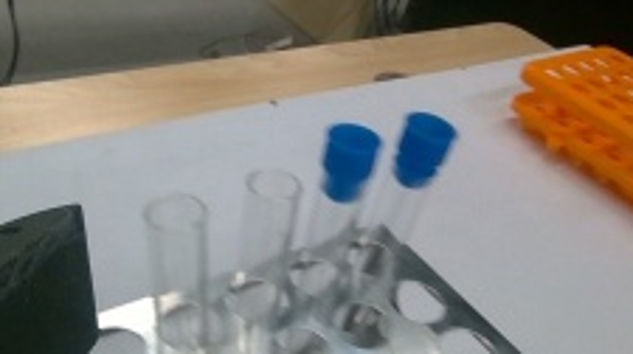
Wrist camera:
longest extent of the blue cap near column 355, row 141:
2.1 cm
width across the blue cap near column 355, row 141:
1.3 cm
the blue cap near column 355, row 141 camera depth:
17.2 cm
